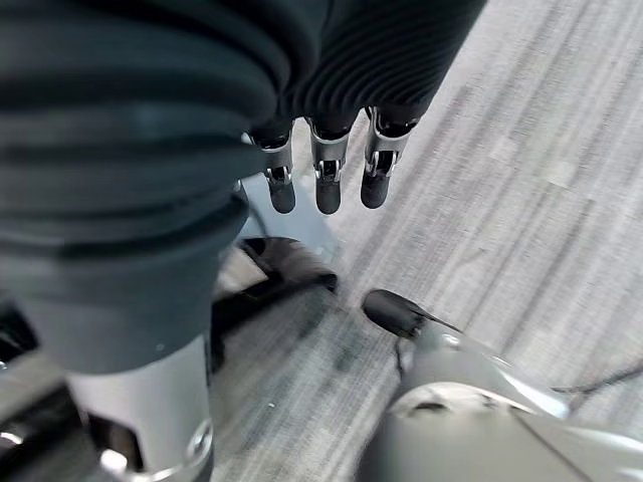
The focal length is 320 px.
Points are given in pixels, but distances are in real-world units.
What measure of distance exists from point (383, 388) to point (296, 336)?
191mm

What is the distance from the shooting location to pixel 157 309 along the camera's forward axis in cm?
6.5

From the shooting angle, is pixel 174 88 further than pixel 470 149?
No

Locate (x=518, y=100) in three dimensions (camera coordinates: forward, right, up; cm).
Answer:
(62.1, 41.6, 30.5)

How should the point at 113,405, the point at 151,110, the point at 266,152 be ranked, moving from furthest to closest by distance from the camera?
the point at 266,152 → the point at 113,405 → the point at 151,110

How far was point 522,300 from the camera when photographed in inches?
23.35

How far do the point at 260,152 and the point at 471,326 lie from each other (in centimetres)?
64.2

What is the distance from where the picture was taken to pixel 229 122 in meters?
0.06

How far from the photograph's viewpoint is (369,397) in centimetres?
61.0

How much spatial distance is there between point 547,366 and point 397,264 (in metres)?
0.32

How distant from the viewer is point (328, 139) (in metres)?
0.15

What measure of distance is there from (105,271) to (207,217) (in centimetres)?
2.1

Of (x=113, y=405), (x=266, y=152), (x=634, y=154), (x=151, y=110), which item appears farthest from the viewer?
(x=634, y=154)

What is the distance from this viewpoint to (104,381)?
0.233ft

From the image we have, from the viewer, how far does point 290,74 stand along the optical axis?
0.07 metres

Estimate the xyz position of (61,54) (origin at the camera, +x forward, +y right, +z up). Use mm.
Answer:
(41, -32, 27)

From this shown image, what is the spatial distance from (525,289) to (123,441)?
0.69 m

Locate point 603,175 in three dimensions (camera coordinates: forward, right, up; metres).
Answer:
(0.590, 0.556, 0.153)

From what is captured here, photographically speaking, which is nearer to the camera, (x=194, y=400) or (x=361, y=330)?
(x=194, y=400)

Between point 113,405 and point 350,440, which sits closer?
point 113,405

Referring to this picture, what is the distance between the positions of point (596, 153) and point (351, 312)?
0.55 m

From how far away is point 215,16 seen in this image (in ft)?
0.16

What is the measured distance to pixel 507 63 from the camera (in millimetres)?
631
